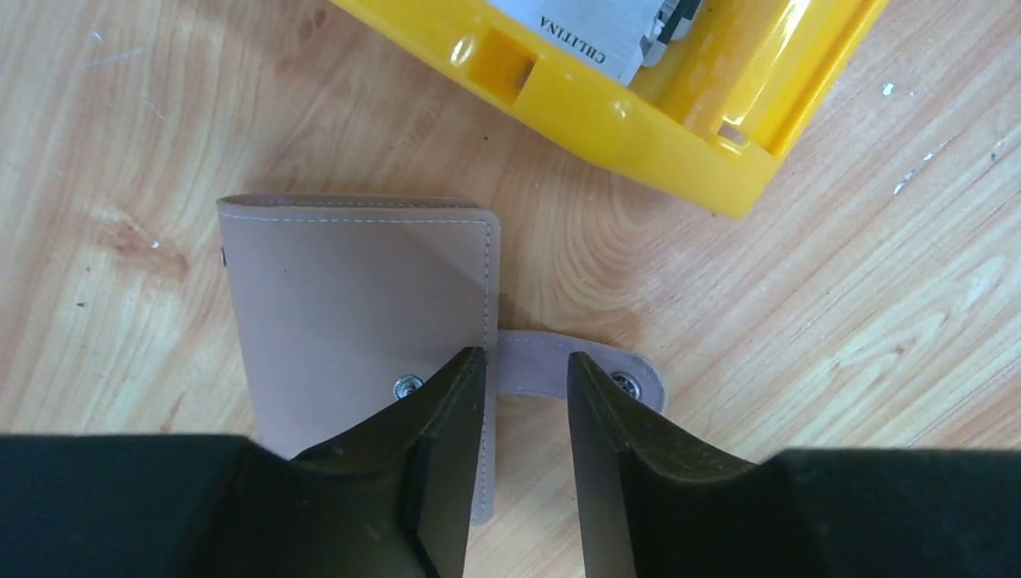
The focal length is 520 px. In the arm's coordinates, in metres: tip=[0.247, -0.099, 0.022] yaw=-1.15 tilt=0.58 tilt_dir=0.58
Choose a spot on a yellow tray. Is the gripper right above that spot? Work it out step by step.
Yellow tray: pixel (661, 131)
Spot straight below the gripper: (521, 345)
Offset right in the picture ≈ 0.026 m
Offset up in the picture ≈ 0.062 m
Picture right, in the arm's axes = (cos(yaw), sin(yaw)) = (cos(-1.15), sin(-1.15)) = (0.408, -0.913)
Picture up, in the arm's axes = (-sin(yaw), cos(yaw)) = (0.913, 0.408)
Move = offset right × picture right + offset up × picture up = 0.026 × (0.408, -0.913) + 0.062 × (0.913, 0.408) = (0.067, 0.002) m
Target = tip + move = (0.247, -0.099) + (0.067, 0.002) = (0.314, -0.097) m
Distance to move = √(0.067² + 0.002²) = 0.067 m
Lined up (within 0.02 m)? 0.067 ≥ 0.02, so no
